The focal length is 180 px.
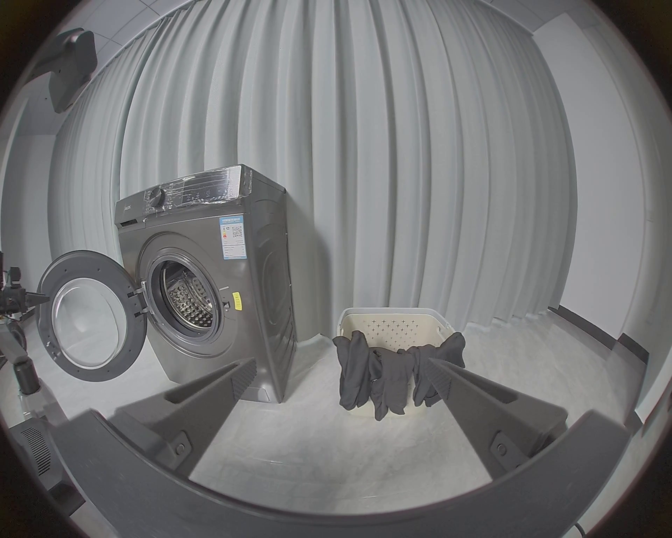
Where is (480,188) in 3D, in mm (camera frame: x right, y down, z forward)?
(768, -428, 769)

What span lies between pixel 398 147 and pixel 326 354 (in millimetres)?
1109

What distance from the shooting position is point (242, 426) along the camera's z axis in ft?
1.638

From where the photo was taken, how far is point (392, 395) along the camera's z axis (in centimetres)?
42.6

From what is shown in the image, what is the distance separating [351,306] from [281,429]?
696mm

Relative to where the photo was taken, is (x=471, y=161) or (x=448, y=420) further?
(x=471, y=161)

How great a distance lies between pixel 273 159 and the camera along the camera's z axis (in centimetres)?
80.0

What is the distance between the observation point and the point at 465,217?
856mm

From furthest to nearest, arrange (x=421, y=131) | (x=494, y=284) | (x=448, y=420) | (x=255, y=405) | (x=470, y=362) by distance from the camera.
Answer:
(x=494, y=284)
(x=470, y=362)
(x=421, y=131)
(x=255, y=405)
(x=448, y=420)

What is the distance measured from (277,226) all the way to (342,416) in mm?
774

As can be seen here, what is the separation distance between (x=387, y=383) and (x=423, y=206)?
75.9 cm

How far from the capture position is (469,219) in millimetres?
846

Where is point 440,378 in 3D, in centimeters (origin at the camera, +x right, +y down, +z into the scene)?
(5.8, 6.1, 8.3)

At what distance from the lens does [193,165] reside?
0.755m

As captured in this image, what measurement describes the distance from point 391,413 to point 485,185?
1.160 meters

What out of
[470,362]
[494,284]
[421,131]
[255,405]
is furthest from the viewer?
[494,284]

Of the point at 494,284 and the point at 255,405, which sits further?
the point at 494,284

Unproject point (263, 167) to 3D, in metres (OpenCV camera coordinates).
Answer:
(-0.361, -0.495, 0.790)

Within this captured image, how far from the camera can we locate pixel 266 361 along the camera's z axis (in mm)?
538

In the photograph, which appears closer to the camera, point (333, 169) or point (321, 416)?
point (321, 416)

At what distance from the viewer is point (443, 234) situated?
86.3 cm

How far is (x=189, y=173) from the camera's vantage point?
2.473ft

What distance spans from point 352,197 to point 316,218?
0.666 feet
